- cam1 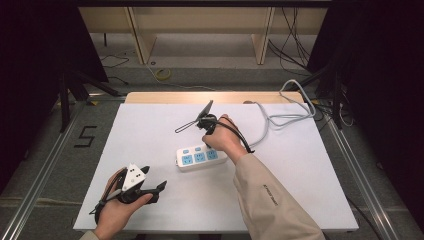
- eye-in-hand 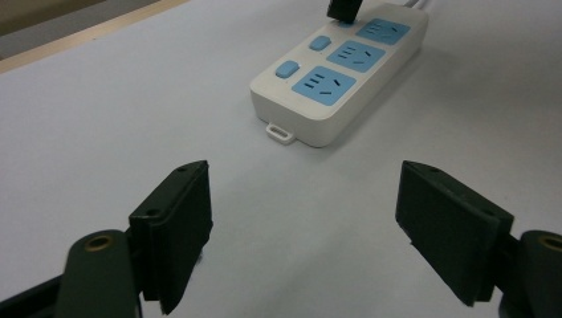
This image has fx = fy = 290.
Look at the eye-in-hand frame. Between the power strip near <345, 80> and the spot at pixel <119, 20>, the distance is thirty-four centimetres.
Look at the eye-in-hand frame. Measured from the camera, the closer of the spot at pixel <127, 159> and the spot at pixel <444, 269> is the spot at pixel <444, 269>.
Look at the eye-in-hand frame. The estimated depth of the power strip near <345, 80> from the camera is twenty centimetres.
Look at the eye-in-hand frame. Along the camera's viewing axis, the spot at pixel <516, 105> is twenty-one centimetres out.
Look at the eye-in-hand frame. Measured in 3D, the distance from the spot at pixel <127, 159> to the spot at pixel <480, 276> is twenty-two centimetres.
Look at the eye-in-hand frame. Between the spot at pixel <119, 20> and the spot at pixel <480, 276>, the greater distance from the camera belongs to the spot at pixel <119, 20>.
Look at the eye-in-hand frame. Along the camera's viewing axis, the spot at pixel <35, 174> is twenty-one centimetres out.
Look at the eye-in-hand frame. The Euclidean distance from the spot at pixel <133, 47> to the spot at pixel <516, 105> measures thirty-seven centimetres.
